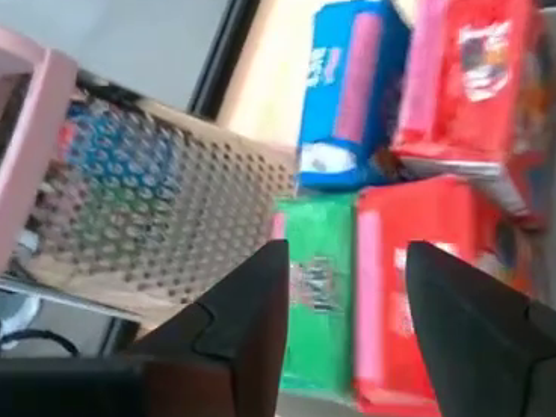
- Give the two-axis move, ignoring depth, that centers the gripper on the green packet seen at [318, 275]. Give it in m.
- 0.006 m to the left and 0.035 m down
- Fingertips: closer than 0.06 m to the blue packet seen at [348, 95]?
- no
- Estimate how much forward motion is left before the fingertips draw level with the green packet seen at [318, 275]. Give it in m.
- 0.054 m
